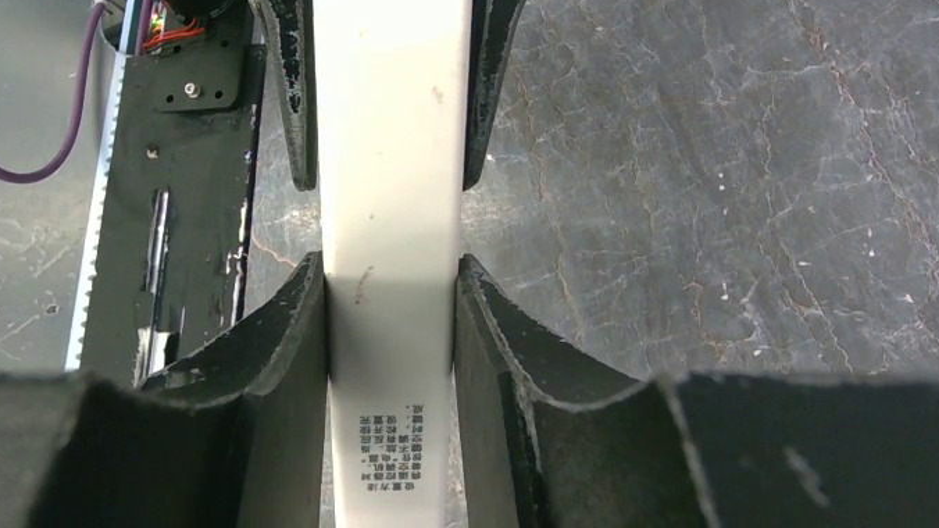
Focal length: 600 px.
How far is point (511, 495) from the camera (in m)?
0.076
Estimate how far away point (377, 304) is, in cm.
12.8
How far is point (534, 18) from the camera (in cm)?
39.0
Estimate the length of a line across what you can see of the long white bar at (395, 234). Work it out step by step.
Real span ≈ 2.8 cm
Edge pixels: (322, 234), (458, 235)
Span in pixels = sqrt((458 - 322)^2 + (235 - 234)^2) = 136 px
